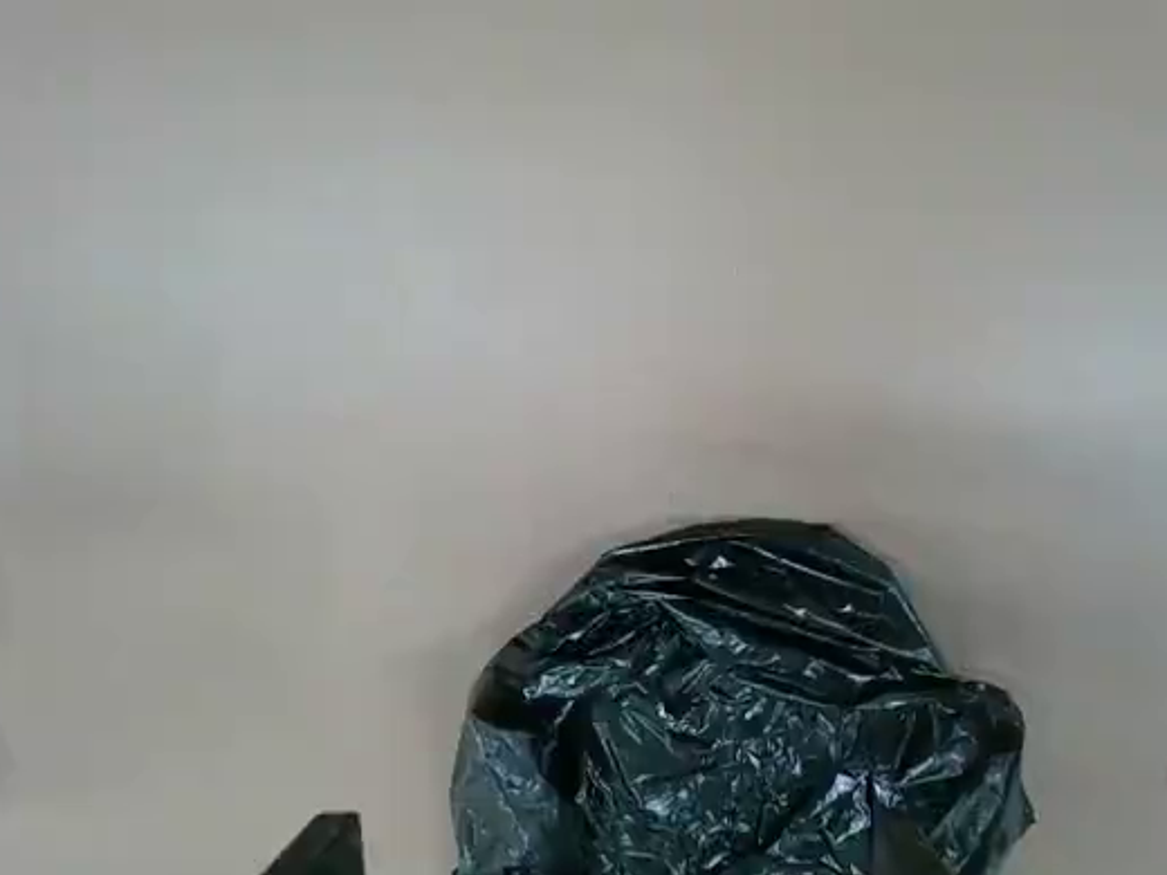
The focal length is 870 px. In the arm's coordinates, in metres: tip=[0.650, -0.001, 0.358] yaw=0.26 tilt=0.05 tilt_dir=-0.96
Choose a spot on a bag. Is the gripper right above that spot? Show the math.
Bag: pixel (734, 761)
Spot straight below the gripper: (655, 528)
Gap right in the image: about 0.047 m
Gap up in the image: about -0.143 m
Image right, in the arm's axes = (cos(yaw), sin(yaw)) = (cos(0.26), sin(0.26)) = (0.966, 0.257)
Image up, in the arm's axes = (-sin(yaw), cos(yaw)) = (-0.257, 0.966)
Move = gap right * image right + gap up * image up = 0.047 * (0.966, 0.257) + (-0.143) * (-0.257, 0.966) = (0.082, -0.126) m
Target = tip + move = (0.650, -0.001) + (0.082, -0.126) = (0.732, -0.127) m
Distance to move = sqrt(0.082^2 + (-0.126)^2) = 0.150 m
Lined up (within 0.02 m)? 0.150 >= 0.02, so no
